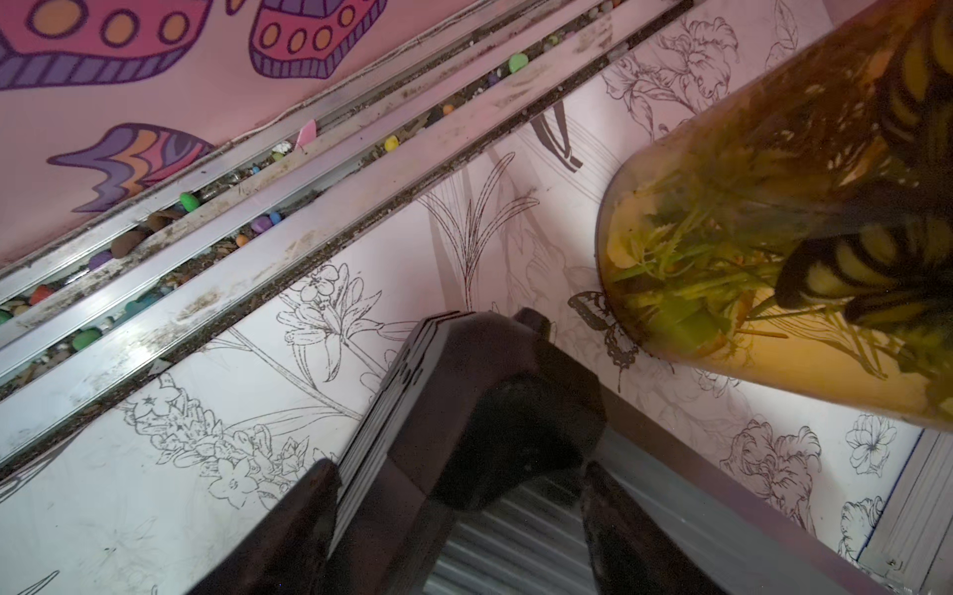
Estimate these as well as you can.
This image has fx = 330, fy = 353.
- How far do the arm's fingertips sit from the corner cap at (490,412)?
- 2.3 centimeters
